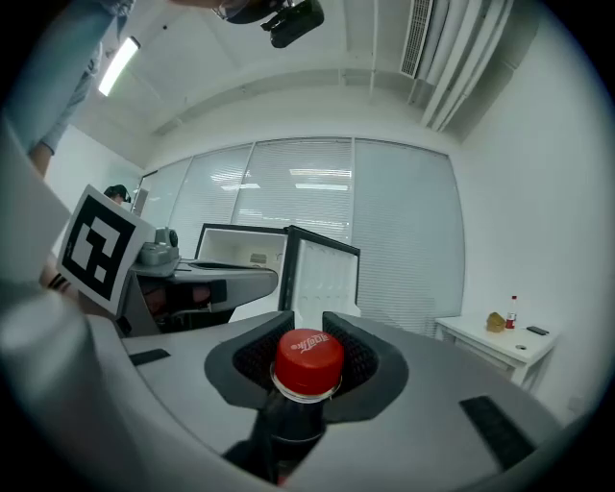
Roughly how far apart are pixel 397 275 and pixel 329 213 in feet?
2.39

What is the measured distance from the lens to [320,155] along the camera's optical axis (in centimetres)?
128.7

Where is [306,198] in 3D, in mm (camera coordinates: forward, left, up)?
(1224, 33, 352)

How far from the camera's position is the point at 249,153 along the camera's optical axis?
4.675 feet

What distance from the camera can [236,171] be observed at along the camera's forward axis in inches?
55.11

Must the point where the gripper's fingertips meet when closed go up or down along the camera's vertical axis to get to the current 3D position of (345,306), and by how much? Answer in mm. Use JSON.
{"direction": "down", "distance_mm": 241}

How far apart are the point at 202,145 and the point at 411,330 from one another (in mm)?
3273

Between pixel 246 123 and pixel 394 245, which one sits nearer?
pixel 394 245

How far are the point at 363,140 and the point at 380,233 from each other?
96.7cm

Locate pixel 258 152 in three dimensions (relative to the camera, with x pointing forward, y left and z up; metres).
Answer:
(1.409, 0.559, 0.956)

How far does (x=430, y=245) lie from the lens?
39.00 inches

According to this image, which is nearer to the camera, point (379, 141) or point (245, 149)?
point (379, 141)

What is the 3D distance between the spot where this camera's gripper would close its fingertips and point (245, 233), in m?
0.49

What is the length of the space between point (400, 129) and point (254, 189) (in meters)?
1.69

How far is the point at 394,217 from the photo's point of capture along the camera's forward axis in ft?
3.54

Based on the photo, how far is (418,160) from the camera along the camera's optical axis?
1.13m

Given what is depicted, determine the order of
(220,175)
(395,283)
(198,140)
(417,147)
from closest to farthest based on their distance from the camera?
(395,283) → (417,147) → (220,175) → (198,140)

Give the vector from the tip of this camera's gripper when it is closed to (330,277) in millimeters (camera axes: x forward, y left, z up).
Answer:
(457, -88, -99)

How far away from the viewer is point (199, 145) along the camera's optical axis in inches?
64.80

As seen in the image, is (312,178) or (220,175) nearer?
(312,178)

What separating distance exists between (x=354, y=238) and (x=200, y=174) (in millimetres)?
1971

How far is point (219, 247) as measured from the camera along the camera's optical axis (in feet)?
2.09

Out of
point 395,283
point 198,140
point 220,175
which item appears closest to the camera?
point 395,283

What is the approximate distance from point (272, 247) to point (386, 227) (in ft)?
2.93

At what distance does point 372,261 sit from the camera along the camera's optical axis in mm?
1048

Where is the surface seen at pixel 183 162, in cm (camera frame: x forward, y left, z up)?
(164.6, 194.6, 117.2)

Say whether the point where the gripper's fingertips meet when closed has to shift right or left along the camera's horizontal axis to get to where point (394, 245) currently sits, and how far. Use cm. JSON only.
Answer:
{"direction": "right", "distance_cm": 66.9}
